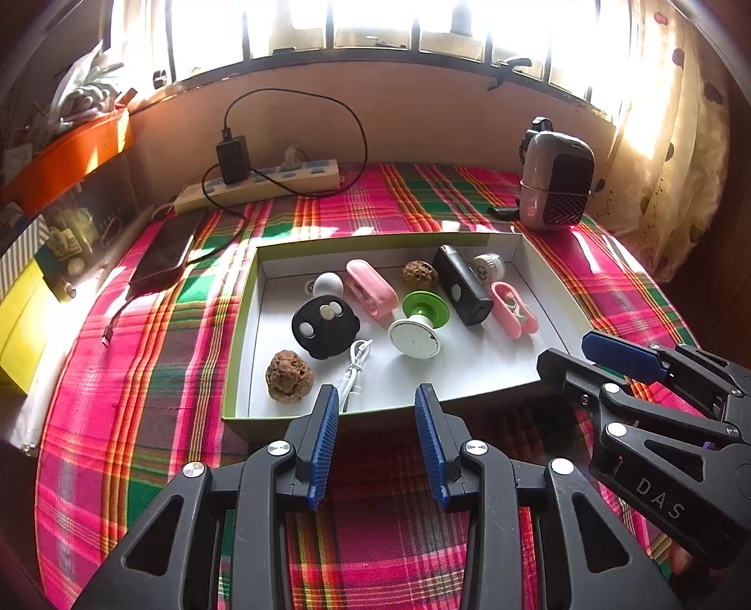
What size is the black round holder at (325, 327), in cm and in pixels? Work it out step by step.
Real size ≈ 4.0 cm
Edge pixels: (307, 301), (343, 352)
Size in the image = sqrt((343 - 307)^2 + (352 - 301)^2) = 62 px
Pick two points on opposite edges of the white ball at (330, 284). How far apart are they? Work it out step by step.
Real size ≈ 2.2 cm
Edge pixels: (313, 284), (343, 284)
Size in the image = 343 - 313 = 30 px
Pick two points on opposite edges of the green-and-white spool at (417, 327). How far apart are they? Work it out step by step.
Real size ≈ 4.4 cm
Edge pixels: (409, 355), (428, 291)
Size in the image = sqrt((428 - 409)^2 + (355 - 291)^2) = 67 px
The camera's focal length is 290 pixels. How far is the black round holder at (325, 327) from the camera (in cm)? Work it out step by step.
Depth = focal length * real size / size in the image = 290 * 4.0 / 62 = 18.7 cm
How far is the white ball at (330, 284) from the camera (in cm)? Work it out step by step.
Depth = focal length * real size / size in the image = 290 * 2.2 / 30 = 21.3 cm
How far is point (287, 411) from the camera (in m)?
0.162
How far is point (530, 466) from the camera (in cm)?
7.0
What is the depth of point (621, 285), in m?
0.261
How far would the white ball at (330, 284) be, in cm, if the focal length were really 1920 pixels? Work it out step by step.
Depth = focal length * real size / size in the image = 1920 * 2.2 / 30 = 140.8 cm
